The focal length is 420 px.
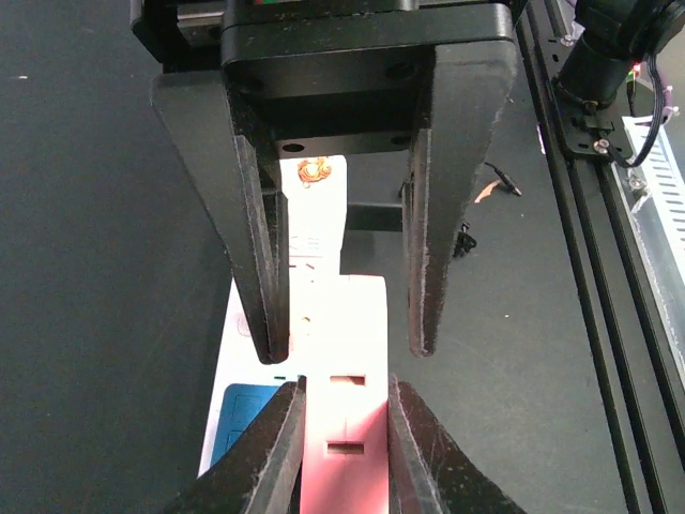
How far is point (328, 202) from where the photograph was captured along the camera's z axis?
10.90 inches

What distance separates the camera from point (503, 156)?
42.8 cm

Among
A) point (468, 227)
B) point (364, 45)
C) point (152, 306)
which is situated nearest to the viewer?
point (364, 45)

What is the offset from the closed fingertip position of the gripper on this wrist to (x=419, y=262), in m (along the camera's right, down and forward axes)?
(0.019, -0.032, 0.014)

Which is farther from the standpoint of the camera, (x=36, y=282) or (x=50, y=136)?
(x=50, y=136)

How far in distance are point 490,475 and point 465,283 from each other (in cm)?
14.5

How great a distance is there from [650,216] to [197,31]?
0.45m

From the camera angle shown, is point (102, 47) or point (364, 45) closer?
point (364, 45)

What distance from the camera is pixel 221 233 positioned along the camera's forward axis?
4.24 inches

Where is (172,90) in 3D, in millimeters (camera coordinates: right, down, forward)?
(-40, -40, 98)

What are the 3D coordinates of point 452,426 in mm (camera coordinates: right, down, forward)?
(76, 117, 294)

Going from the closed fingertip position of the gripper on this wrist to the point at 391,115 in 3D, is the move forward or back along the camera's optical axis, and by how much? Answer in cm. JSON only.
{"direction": "forward", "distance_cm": 4.6}

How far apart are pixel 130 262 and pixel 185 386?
0.382ft

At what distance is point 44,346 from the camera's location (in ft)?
1.00

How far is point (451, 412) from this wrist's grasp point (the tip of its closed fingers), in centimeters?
22.9

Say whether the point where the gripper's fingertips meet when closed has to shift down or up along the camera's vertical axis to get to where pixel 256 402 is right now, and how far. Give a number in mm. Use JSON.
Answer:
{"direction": "down", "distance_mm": 38}

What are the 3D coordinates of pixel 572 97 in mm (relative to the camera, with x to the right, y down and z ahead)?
(249, -177, 454)

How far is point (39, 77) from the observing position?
1.469 feet

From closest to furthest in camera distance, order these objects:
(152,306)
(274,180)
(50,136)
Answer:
(274,180), (152,306), (50,136)

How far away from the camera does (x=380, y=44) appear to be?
0.10 metres

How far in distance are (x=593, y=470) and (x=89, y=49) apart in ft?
2.07

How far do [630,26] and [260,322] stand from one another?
43.5 centimetres

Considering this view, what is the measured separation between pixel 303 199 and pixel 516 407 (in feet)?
0.70

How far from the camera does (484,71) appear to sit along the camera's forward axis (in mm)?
94

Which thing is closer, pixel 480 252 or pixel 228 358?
pixel 228 358

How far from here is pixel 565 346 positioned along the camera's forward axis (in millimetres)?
329

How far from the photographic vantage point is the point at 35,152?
395 millimetres
